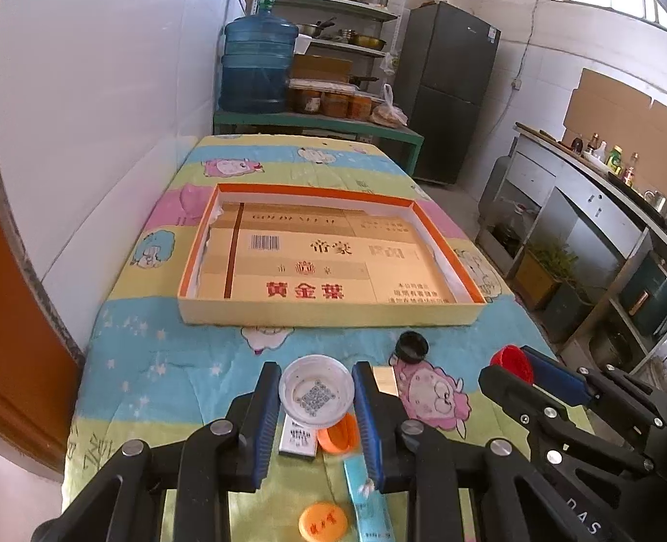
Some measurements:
What's the straight distance from the teal strip at (368, 517) over to point (484, 170) in centimetres?
about 250.2cm
Depth of the quilt-covered table at (166, 357) from the viewer in centimetres?
about 20.5cm
How far back from the lens is the shallow orange-rimmed box at (331, 309) in centimetres?
about 25.0cm
Do you think the white lid at (317, 390) or the teal strip at (368, 517) is closer to the camera?
the white lid
does the camera sit more than 20cm from point (492, 317)
(yes/no)
yes
What's the range from the camera to the black cap at (412, 344) in centimetres?
about 25.8cm
Give the depth of the flat orange lid at (323, 522) relative to the camera. Measure in centimetres.
about 13.1cm
Distance between the flat orange lid at (323, 522) and point (260, 200) please
Measure in centimetres.
about 39.0cm
